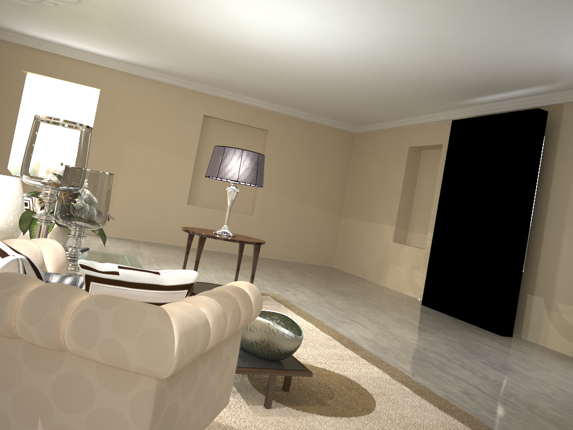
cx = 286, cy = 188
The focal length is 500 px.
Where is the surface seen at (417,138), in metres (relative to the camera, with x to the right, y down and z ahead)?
(1.77, -0.68, 6.71)

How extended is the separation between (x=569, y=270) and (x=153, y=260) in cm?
405

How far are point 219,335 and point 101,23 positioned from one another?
4.89 metres

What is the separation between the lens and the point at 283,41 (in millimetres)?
4730

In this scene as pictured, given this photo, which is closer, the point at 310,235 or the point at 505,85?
the point at 505,85

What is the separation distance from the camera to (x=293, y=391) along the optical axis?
7.17 feet

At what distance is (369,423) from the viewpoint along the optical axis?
199 centimetres

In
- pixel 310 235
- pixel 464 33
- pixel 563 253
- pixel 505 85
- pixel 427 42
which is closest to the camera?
pixel 464 33

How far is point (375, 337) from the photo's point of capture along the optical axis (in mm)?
3580

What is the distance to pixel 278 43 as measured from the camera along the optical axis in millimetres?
4820

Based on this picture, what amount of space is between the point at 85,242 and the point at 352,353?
3.91 m

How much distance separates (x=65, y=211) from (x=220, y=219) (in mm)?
5168

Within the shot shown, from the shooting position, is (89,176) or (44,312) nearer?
(44,312)

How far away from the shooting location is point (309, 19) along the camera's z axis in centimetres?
408

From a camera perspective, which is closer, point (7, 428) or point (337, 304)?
point (7, 428)

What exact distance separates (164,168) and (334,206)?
2.81 m

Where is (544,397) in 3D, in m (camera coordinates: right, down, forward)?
(1.47, 1.19, 2.82)

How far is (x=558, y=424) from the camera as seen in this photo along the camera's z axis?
2.41 m

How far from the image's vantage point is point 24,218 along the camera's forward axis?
9.21ft

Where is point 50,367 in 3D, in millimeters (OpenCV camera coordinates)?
(-492, 372, 1033)

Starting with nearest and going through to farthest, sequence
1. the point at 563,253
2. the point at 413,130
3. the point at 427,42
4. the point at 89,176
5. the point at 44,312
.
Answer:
the point at 44,312, the point at 89,176, the point at 427,42, the point at 563,253, the point at 413,130

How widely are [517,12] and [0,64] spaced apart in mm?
5935

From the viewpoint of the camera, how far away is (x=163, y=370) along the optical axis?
93 cm
